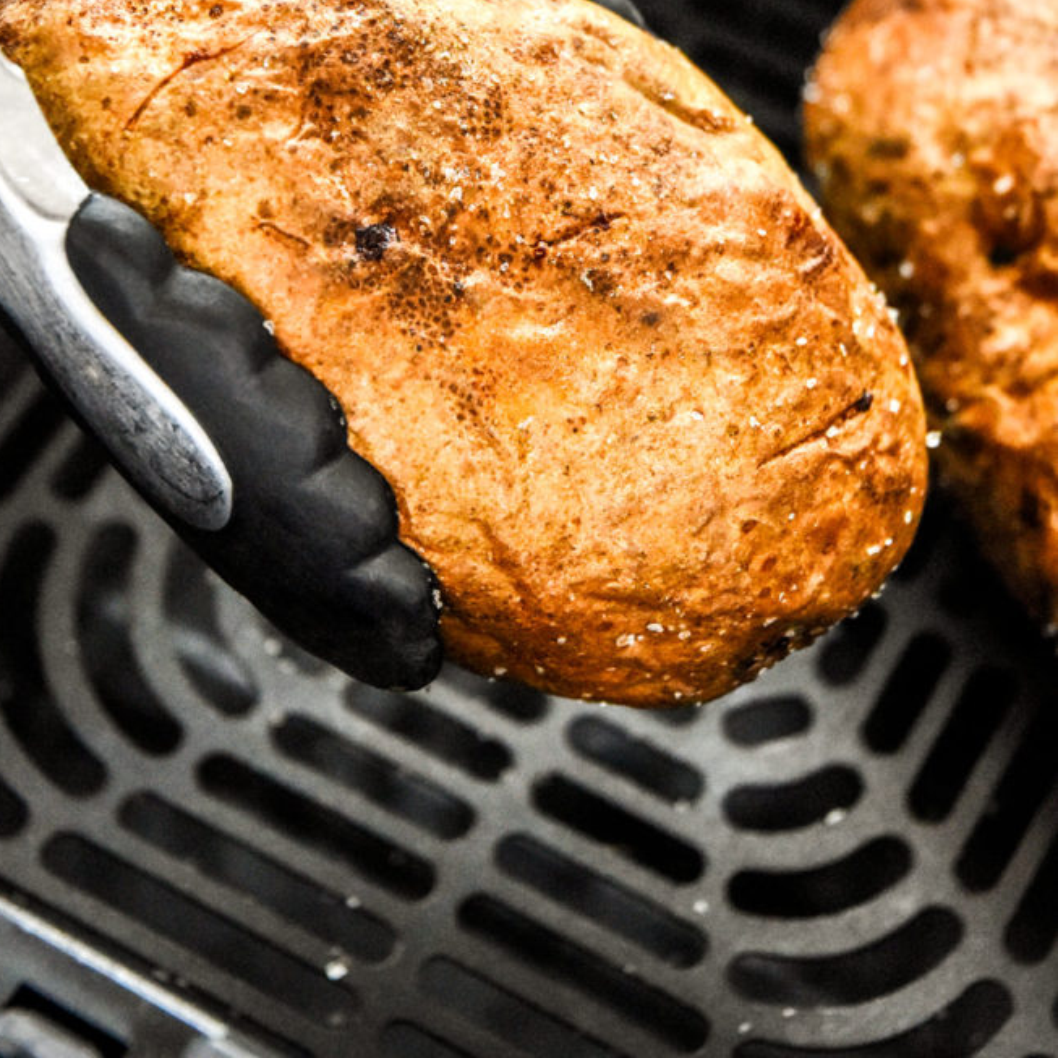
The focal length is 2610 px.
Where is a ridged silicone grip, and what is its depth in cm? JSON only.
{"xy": [269, 459], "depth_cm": 28.6}
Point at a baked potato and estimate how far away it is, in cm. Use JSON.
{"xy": [496, 266], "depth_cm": 29.8}
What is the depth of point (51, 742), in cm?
37.6
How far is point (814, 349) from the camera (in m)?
0.310
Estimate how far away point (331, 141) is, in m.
0.298
